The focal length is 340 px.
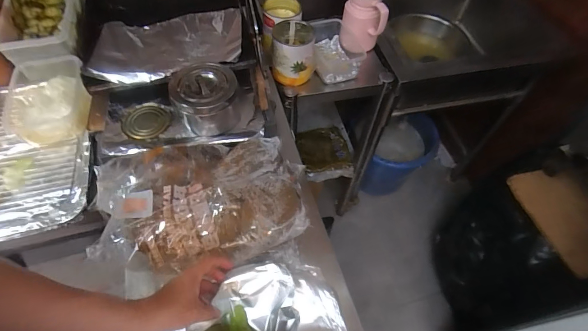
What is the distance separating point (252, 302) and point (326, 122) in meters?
0.842

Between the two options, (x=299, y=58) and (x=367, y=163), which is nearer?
(x=299, y=58)

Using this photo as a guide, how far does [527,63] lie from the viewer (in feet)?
2.862

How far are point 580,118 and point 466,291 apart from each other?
610 mm

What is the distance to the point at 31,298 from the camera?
346mm

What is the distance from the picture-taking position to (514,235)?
86.7cm

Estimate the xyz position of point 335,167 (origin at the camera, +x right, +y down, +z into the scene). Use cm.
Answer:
(13.7, 0.5, 112.9)

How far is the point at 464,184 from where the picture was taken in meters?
1.384

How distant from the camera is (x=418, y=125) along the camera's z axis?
1.357 m

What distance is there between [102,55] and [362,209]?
3.751ft

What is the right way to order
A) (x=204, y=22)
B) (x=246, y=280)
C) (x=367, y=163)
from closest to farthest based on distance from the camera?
(x=246, y=280) → (x=204, y=22) → (x=367, y=163)

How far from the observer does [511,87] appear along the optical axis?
1012mm

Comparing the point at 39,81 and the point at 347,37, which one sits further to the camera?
the point at 347,37

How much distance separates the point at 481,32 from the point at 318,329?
3.842ft

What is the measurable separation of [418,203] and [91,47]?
131.4 cm

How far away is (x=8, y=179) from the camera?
2.094 ft

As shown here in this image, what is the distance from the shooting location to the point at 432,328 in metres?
1.198

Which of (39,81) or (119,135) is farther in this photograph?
(39,81)

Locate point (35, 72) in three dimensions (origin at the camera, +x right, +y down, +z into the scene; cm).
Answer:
(-55.1, -19.7, 72.5)

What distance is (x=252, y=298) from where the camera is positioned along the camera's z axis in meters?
0.520

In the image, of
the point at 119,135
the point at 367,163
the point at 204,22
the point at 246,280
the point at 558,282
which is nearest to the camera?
the point at 246,280

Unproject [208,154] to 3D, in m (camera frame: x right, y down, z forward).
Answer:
(-0.147, -0.020, 0.584)

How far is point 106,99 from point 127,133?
87 millimetres
